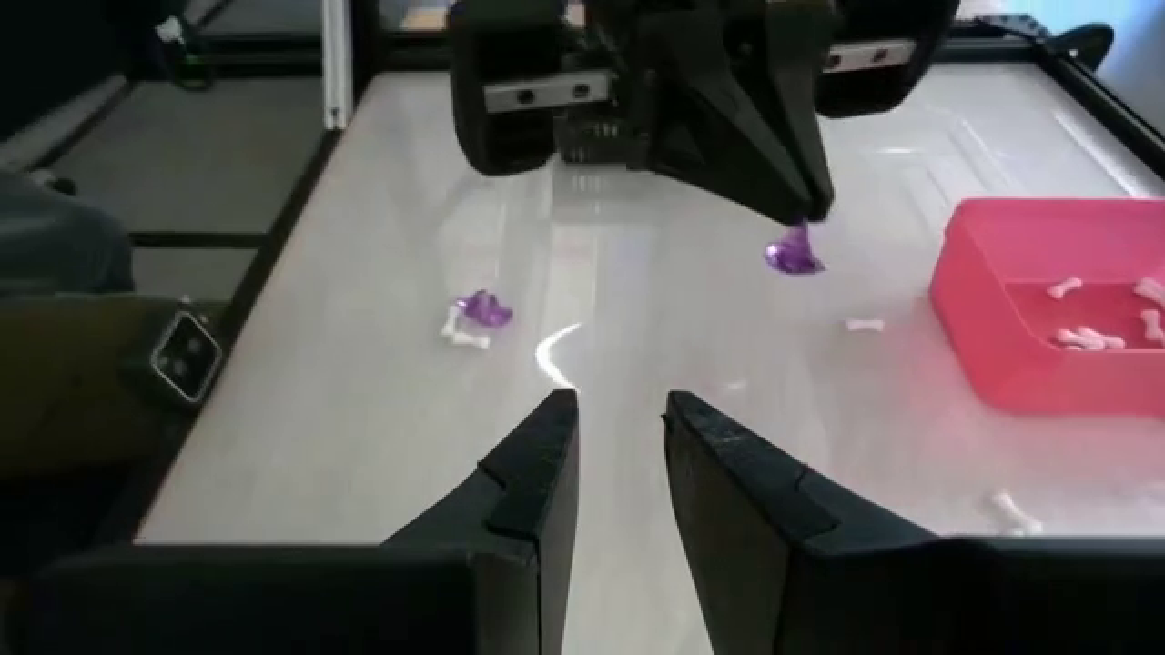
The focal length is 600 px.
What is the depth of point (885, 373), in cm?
36.9
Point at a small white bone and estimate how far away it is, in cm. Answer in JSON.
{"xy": [1074, 282], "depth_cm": 40.5}
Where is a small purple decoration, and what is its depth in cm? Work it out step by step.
Position in the image: (479, 306)
Opposite edges: (465, 297), (506, 321)
Size in the image = sqrt((506 - 465)^2 + (321 - 297)^2) = 48 px
True size: about 3.5 cm
Distance = focal length * true size / size in the image = 600 * 3.5 / 48 = 43.8 cm
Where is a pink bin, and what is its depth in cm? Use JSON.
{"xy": [1025, 244], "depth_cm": 39.5}
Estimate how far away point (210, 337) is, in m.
0.37
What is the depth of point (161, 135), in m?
2.24
